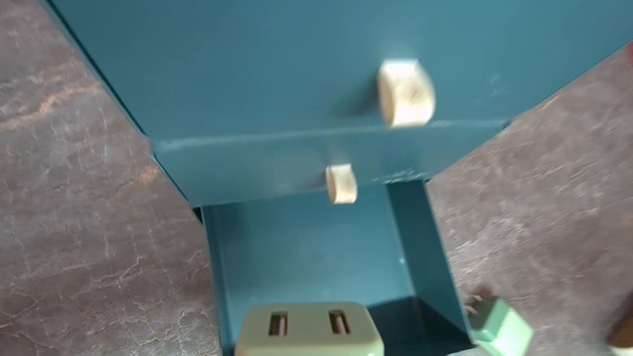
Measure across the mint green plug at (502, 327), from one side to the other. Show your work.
Real size ≈ 4.5 cm
Edge pixels: (485, 349), (515, 311)
Size in the image = √((515 − 485)² + (349 − 311)²) = 48 px
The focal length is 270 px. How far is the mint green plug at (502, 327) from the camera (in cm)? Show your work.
Depth = focal length × real size / size in the image = 270 × 4.5 / 48 = 25.3 cm
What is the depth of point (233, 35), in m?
0.07
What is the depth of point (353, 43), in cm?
8.2
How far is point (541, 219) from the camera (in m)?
0.33
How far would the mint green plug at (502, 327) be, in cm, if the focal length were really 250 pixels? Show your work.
Depth = focal length × real size / size in the image = 250 × 4.5 / 48 = 23.4 cm
